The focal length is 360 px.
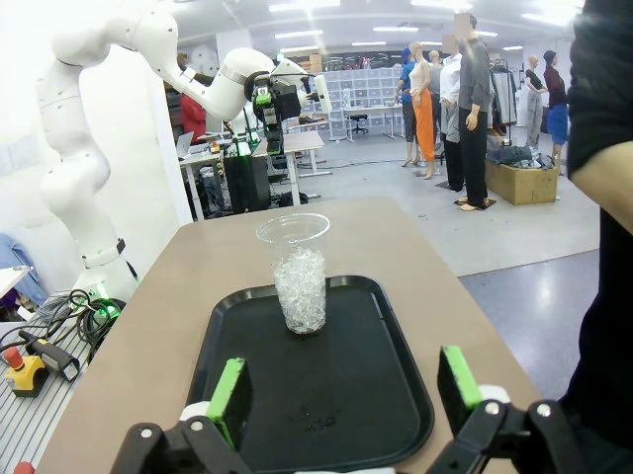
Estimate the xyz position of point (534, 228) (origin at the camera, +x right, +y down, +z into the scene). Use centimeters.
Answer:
(196.2, -17.4, 272.9)

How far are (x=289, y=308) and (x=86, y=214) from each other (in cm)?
56.6

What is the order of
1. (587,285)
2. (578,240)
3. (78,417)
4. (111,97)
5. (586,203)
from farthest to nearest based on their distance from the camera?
(586,203)
(578,240)
(587,285)
(111,97)
(78,417)

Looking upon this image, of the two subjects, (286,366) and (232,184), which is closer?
(286,366)

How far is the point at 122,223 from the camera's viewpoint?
1.857 m

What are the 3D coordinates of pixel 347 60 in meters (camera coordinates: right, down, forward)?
(0.647, -3.220, 5.589)

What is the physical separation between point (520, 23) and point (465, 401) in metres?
7.558

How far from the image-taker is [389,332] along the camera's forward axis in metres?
0.446

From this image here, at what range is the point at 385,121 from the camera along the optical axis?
604.6cm

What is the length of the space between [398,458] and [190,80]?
0.811m

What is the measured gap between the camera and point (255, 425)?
340mm

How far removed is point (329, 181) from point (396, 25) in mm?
3273

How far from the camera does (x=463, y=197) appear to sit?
137.21 inches

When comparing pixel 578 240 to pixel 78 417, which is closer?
pixel 78 417

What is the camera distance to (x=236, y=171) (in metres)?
3.072

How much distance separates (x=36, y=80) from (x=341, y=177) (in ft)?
14.726

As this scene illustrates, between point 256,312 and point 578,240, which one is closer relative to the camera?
point 256,312

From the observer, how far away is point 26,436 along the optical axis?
17.44 inches

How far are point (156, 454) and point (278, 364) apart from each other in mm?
352

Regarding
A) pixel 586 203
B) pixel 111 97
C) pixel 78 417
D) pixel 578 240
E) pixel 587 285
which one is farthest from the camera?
pixel 586 203

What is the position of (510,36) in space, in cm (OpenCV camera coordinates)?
(399.5, -423.0, 548.4)

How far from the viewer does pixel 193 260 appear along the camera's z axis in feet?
2.474

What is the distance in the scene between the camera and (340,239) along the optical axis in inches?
28.68
